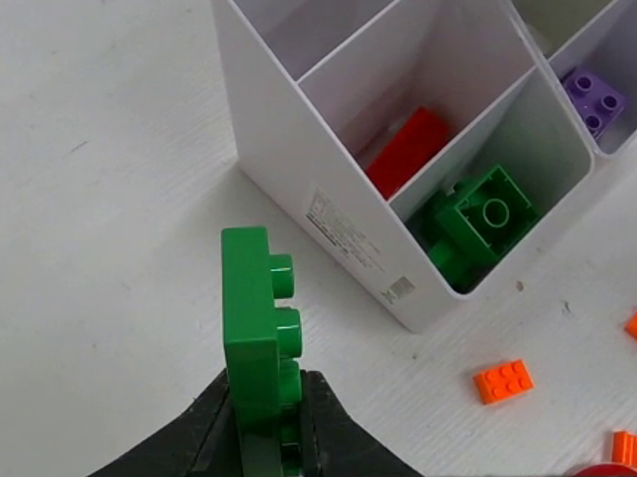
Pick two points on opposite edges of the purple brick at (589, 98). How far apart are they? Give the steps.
True size ≈ 3.2 cm
Endpoints: (566, 78), (613, 120)
Apparent size = √((613 − 566)² + (120 − 78)²) = 63 px
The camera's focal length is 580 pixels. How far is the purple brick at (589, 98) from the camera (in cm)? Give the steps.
Distance = focal length × true size / apparent size = 580 × 3.2 / 63 = 29.5 cm
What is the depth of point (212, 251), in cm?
30.6
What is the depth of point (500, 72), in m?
0.251
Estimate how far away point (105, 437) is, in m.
0.279
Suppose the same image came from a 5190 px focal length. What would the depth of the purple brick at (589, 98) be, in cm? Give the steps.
Distance = focal length × true size / apparent size = 5190 × 3.2 / 63 = 263.6 cm
